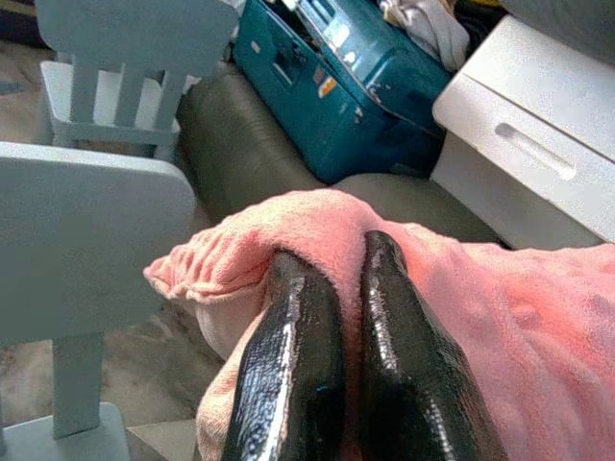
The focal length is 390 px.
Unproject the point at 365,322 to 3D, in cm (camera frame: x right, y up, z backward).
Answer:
(1.0, -1.7, -6.9)

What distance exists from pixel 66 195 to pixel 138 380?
2.160ft

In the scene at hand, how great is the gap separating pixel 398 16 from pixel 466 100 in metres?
0.25

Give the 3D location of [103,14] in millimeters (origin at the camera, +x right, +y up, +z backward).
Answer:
(-391, 401, -727)

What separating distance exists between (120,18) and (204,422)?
2.843ft

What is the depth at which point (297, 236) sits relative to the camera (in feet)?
0.28

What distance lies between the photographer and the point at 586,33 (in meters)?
0.51

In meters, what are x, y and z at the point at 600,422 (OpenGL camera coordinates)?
(0.072, -0.048, -0.097)

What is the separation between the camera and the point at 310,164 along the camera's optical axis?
31.79 inches

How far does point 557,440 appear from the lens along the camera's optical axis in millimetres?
90

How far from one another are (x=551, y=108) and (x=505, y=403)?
625 millimetres

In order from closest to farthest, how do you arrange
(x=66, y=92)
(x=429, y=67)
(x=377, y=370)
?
(x=377, y=370) → (x=429, y=67) → (x=66, y=92)

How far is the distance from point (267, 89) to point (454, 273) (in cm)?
90.7

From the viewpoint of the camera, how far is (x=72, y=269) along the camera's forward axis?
1.170 feet

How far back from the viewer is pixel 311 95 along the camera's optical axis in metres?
0.80

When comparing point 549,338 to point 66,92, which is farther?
point 66,92

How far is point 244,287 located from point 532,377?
0.08 meters

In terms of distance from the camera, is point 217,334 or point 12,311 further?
point 12,311

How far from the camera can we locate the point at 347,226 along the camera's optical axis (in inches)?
3.63

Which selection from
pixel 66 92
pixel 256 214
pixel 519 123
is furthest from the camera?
pixel 66 92

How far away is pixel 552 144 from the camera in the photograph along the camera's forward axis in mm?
577

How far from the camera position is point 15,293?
34.2 cm

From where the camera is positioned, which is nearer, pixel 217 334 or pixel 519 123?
pixel 217 334
